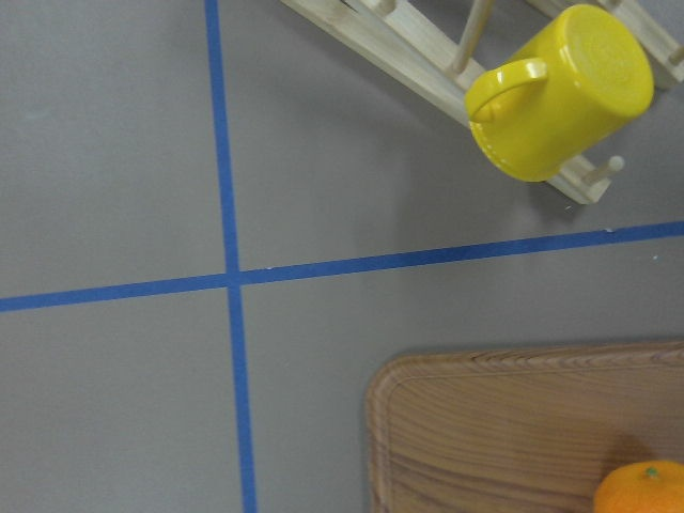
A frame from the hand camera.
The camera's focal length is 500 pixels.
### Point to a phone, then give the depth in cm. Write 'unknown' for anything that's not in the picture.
unknown

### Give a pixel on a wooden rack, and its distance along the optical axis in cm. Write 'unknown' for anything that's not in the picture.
(x=428, y=75), 34.1 centimetres

